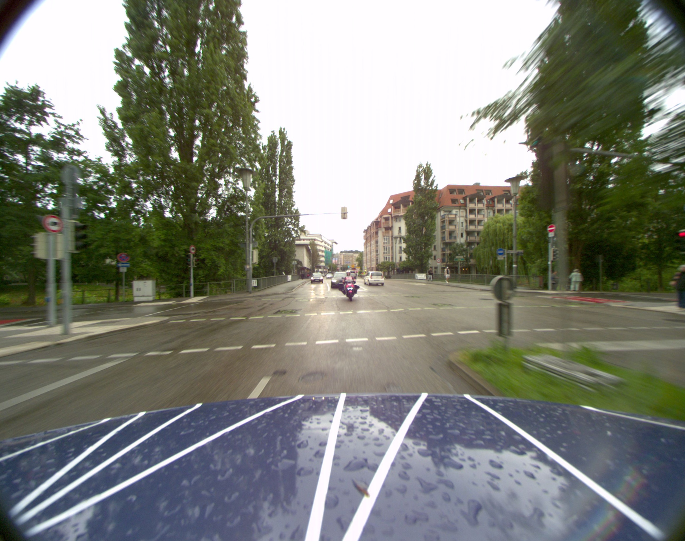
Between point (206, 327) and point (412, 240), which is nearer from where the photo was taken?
point (206, 327)

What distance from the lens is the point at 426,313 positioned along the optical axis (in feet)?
31.6

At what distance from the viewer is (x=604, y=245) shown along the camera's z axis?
66.2 feet

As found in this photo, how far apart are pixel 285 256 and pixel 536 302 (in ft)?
142

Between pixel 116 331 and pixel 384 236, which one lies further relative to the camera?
pixel 384 236

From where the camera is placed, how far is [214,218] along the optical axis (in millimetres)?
19471

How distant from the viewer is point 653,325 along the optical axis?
756 cm

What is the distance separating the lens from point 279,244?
46.7m

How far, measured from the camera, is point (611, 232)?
57.7 feet

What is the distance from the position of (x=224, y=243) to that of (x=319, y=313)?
10940mm

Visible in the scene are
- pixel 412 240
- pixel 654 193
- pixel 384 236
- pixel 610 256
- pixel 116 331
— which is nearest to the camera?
pixel 654 193

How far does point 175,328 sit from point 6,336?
5.17 m

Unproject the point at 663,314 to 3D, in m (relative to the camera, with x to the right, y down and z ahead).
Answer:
(12.42, 1.61, 9.36)

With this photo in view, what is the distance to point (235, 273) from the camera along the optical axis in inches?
754

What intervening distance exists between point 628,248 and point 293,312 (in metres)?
25.3

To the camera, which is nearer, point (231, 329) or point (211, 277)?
point (231, 329)

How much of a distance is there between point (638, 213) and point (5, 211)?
2667 cm

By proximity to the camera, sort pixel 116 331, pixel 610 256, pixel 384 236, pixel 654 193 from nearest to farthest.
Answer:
1. pixel 654 193
2. pixel 116 331
3. pixel 610 256
4. pixel 384 236

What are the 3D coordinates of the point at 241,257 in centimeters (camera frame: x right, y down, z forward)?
(-792, -123, 1863)

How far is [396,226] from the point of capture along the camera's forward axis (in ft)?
223

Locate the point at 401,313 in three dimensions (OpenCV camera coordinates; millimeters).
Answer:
(2300, 1622, 9667)

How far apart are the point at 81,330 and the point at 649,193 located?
13.2 m

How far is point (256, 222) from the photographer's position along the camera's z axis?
55.9ft
